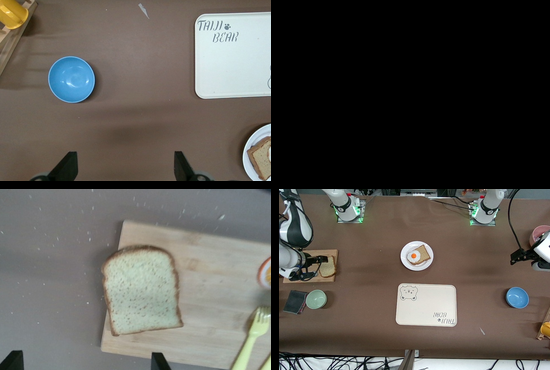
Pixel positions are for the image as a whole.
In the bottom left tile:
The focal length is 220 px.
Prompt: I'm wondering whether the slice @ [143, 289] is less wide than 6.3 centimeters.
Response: no

